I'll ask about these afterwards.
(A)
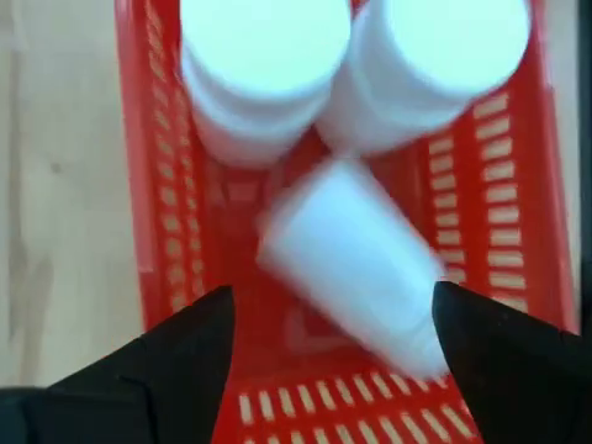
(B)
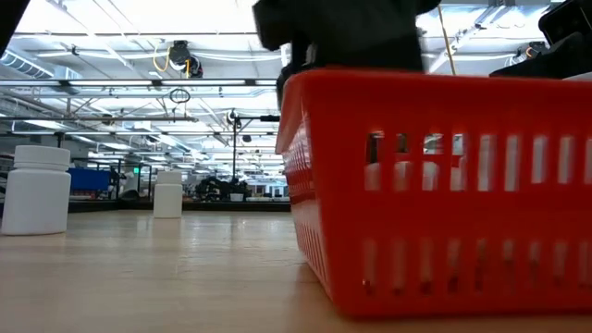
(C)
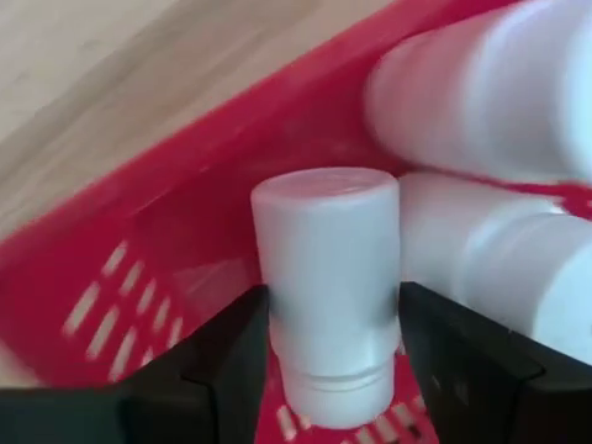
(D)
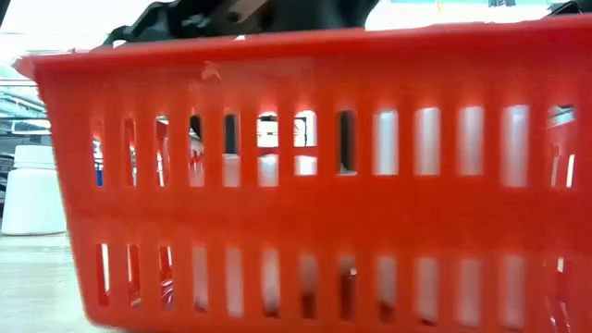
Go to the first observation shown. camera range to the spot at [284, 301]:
14.7 cm
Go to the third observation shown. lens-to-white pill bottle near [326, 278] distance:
9.4 cm
